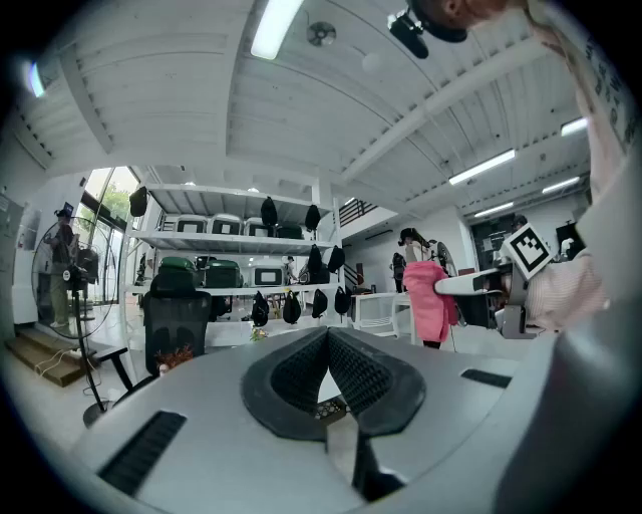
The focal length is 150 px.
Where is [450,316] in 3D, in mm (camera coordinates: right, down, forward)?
(215, 107, 203)

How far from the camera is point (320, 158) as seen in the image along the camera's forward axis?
2.119 m

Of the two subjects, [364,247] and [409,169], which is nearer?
[409,169]

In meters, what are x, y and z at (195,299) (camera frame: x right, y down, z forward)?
(-0.846, 0.300, 0.797)

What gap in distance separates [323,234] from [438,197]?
320.9 centimetres

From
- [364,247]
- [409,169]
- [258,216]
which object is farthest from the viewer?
[364,247]

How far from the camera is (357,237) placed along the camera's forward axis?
5428 millimetres

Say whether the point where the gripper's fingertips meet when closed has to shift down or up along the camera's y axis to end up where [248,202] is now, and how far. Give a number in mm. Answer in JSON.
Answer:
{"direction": "up", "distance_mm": 554}

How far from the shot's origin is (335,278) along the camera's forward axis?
179.2 centimetres

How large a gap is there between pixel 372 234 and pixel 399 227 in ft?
3.242

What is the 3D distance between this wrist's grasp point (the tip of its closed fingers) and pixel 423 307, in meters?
0.209

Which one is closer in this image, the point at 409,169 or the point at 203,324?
the point at 203,324

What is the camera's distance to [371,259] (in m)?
5.257

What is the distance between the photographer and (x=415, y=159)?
2069 millimetres

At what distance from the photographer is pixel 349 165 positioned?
7.533 feet

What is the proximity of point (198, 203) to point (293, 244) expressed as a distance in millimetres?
1052

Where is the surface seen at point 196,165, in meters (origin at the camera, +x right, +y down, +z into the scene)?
(-1.730, -1.203, 1.512)

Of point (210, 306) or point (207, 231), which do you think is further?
point (207, 231)

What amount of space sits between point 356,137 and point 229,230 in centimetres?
197.3

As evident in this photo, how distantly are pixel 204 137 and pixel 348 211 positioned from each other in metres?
4.525

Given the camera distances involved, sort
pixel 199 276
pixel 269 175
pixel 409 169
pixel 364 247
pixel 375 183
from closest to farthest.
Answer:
pixel 199 276 → pixel 269 175 → pixel 409 169 → pixel 375 183 → pixel 364 247

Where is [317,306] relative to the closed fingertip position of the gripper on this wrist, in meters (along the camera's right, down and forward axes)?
(-0.065, 0.398, 1.147)

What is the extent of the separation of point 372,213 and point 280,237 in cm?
380.4

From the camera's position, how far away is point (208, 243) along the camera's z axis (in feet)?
3.871

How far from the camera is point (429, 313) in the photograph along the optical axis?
0.721ft

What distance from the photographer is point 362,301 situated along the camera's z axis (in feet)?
4.896

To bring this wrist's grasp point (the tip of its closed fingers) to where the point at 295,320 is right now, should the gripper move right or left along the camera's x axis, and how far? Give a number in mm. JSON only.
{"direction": "left", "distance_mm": 242}
